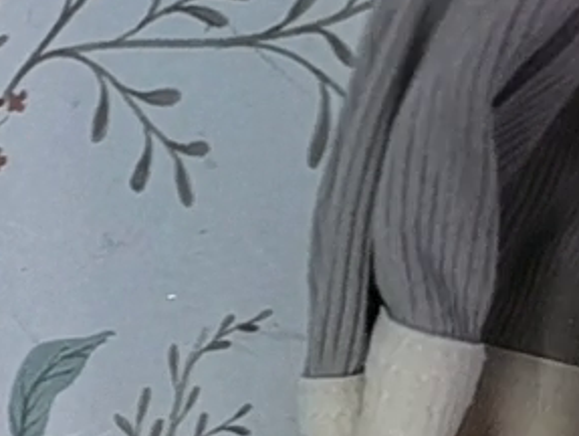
Could you estimate how far the surface at (364, 408) is from the camera?
(A) 142 mm
(B) 76 mm
Answer: B
Depth reading at the surface at (224, 404)?
(A) 350 mm
(B) 241 mm
(C) 114 mm
(D) 166 mm
Answer: C
the depth at the surface at (101, 75)?
(A) 643 mm
(B) 117 mm
(C) 207 mm
(D) 364 mm
Answer: B
Please tell me the depth of the surface at (122, 15) as seen from the camera.
(A) 251 mm
(B) 1143 mm
(C) 117 mm
(D) 535 mm
Answer: C
How far away does the surface at (91, 130) sit from the point where this was shot?
(A) 65 mm
(B) 117 mm
Answer: B
Give me the range from the camera to the surface at (259, 160).
(A) 79 mm
(B) 116 mm
(C) 54 mm
(D) 170 mm
Answer: B
